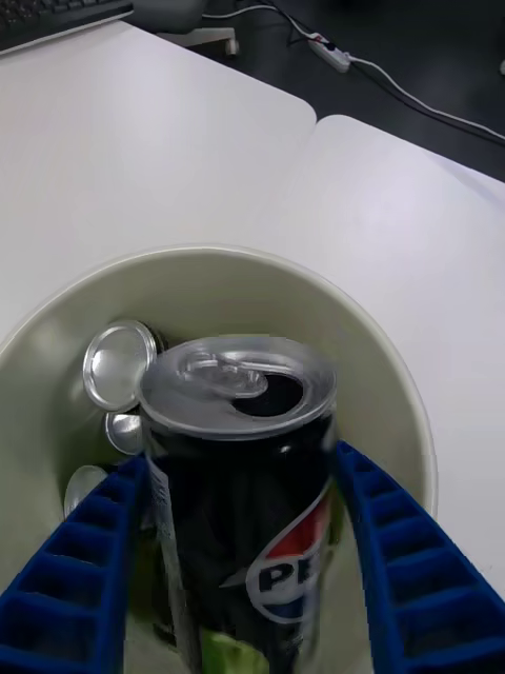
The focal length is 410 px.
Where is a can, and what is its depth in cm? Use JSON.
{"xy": [113, 369], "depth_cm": 22.1}
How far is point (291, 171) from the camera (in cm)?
53.6
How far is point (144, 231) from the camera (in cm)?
48.5
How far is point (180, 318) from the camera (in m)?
0.247
